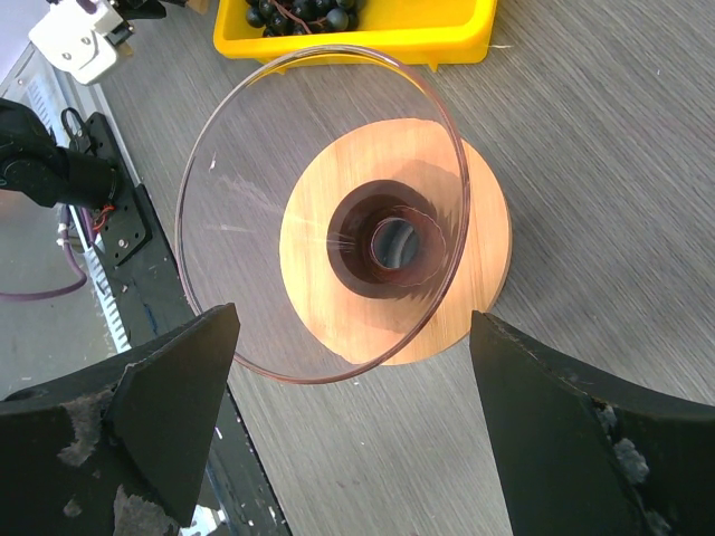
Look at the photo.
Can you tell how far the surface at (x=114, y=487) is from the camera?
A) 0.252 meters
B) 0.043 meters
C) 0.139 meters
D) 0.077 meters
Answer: D) 0.077 meters
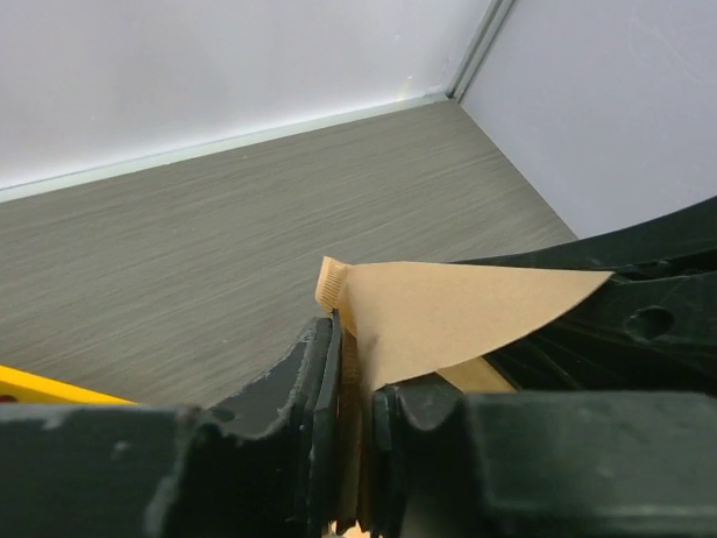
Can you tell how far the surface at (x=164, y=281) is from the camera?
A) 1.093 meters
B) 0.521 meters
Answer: B) 0.521 meters
